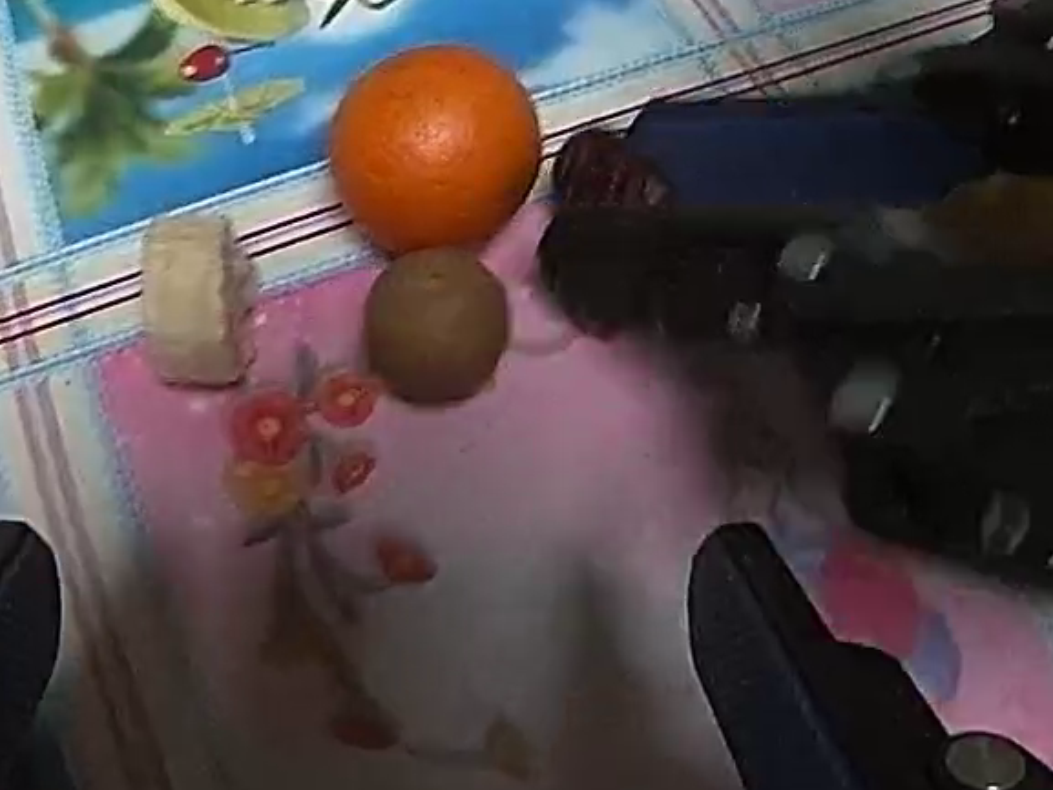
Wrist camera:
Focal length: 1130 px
Query: Suppose the image is a map with north at the top. Is the orange at (433, 148) north of the brown fruit at (433, 303)?
Result: Yes.
Query: Trimming the picture strip by strip from its bottom, does the brown fruit at (433, 303) survive longer than the orange at (433, 148)?
Result: No.
